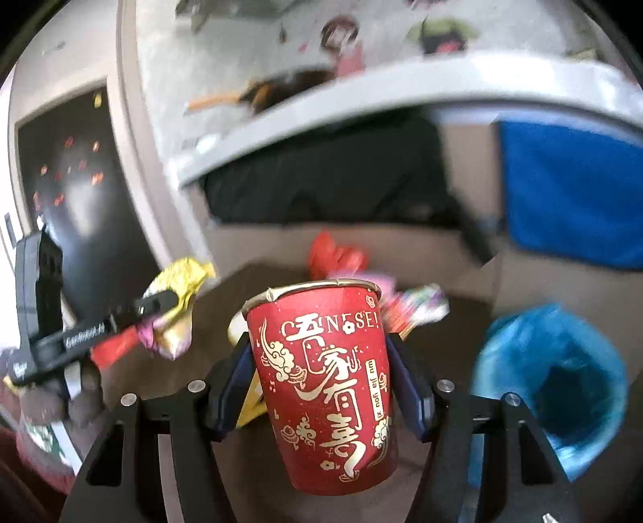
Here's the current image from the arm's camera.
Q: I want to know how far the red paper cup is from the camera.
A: About 7.8 centimeters.
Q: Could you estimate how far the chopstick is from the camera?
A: No chopstick in this image.
